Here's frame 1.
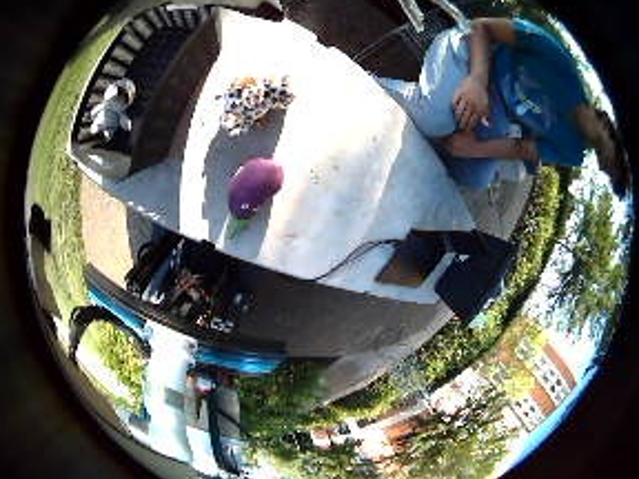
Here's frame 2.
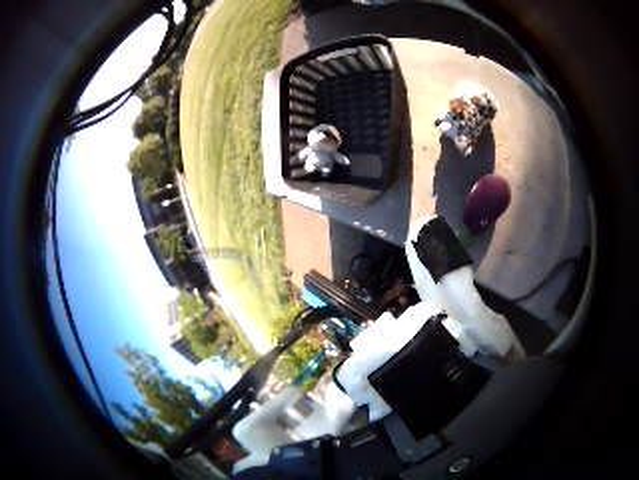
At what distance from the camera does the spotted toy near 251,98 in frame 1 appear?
Looking through the camera, the spotted toy near 251,98 in frame 1 is about 8.1 in away.
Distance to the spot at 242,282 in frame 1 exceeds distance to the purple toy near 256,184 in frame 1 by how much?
Measured from the camera, the spot at 242,282 in frame 1 sits behind the purple toy near 256,184 in frame 1 by 17.7 in.
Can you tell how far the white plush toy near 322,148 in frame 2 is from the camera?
Measured from the camera, the white plush toy near 322,148 in frame 2 is 14.9 in away.
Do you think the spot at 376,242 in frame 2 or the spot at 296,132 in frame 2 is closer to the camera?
The spot at 376,242 in frame 2 and the spot at 296,132 in frame 2 differ in depth, and the closer of them is the spot at 296,132 in frame 2.
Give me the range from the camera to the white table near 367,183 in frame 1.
The white table near 367,183 in frame 1 is at a depth of 16.7 in.
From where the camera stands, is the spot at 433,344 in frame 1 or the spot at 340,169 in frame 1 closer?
When the spot at 433,344 in frame 1 and the spot at 340,169 in frame 1 are compared by distance to the camera, the closer is the spot at 340,169 in frame 1.
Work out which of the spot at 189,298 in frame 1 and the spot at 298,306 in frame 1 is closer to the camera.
Of the spot at 189,298 in frame 1 and the spot at 298,306 in frame 1, the shallower in depth is the spot at 189,298 in frame 1.
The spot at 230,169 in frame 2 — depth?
The depth of the spot at 230,169 in frame 2 is 87.1 in.
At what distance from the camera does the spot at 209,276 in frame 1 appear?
The spot at 209,276 in frame 1 has a depth from the camera of 22.9 in.
